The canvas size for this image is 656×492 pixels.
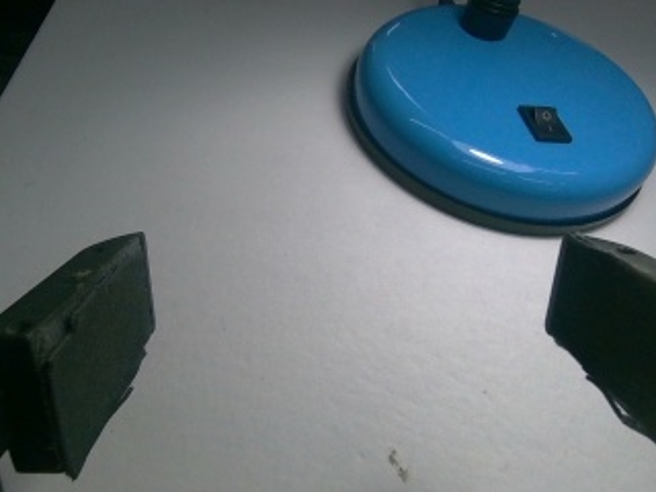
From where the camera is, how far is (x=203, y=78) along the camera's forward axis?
8.49 inches

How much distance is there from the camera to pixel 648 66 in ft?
0.956

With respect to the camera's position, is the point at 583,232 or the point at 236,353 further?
the point at 583,232

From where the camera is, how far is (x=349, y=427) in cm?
13.1

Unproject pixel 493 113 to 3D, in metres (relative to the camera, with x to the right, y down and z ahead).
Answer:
(0.069, -0.055, 0.190)

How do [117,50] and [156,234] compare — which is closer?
[156,234]

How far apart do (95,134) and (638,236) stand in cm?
23.8

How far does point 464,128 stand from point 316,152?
0.062 meters

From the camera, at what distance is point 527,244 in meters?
0.185

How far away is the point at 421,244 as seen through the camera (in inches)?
6.93

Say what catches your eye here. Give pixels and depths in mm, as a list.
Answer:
- small black rocker switch [546,124]: 188 mm

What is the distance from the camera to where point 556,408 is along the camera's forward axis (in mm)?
145

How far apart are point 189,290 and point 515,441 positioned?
113 mm

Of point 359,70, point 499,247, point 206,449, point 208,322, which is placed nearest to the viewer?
point 206,449

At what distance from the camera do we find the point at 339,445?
0.127 meters

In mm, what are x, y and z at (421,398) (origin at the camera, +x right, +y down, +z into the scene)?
(29, 48, 140)

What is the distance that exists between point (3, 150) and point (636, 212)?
274mm

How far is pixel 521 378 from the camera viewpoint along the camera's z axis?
5.89 inches
